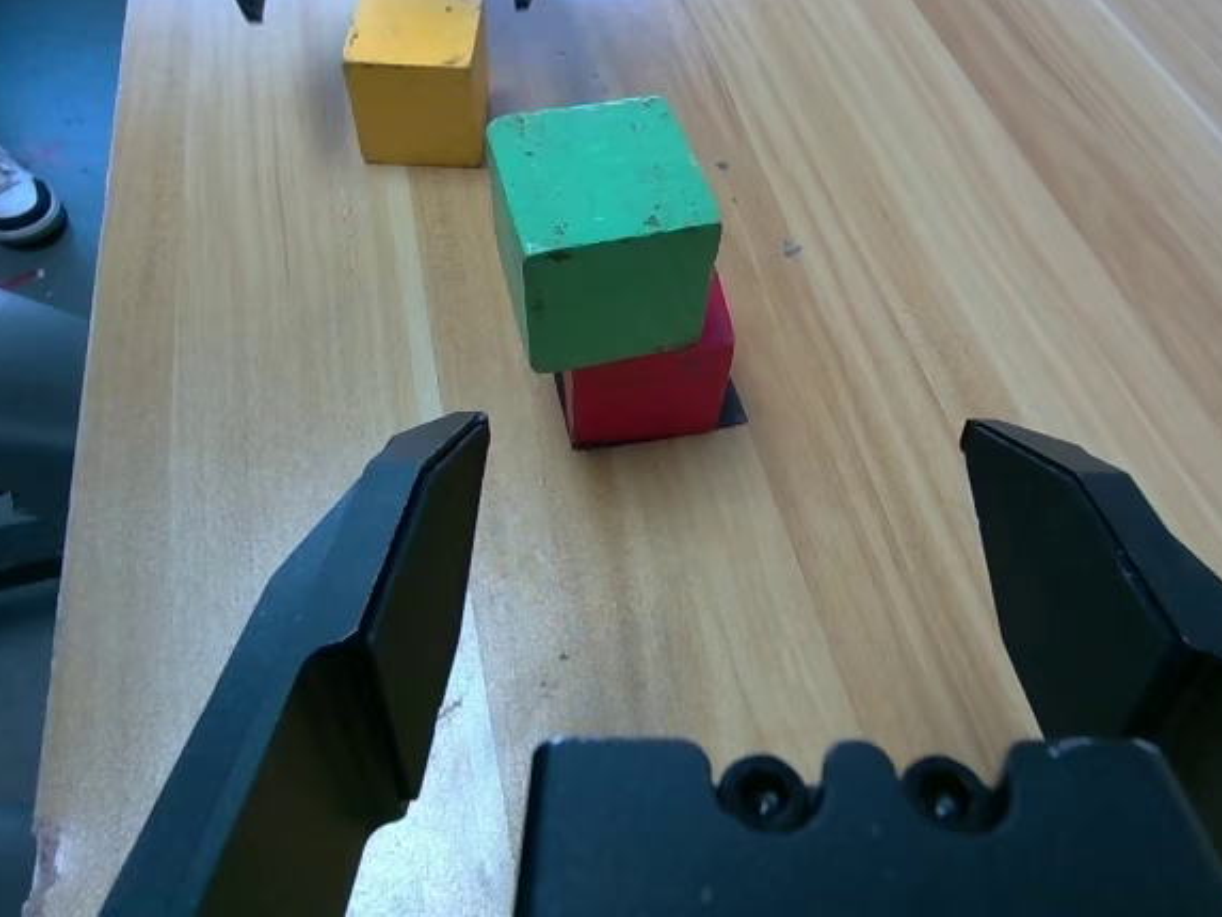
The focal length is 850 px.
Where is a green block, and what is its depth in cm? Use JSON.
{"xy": [604, 203], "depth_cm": 16.3}
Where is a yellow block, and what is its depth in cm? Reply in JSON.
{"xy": [419, 41], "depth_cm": 25.2}
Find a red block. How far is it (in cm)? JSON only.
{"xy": [655, 395], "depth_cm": 21.1}
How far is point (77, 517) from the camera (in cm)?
20.1
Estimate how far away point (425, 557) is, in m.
0.097
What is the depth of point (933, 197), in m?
0.290
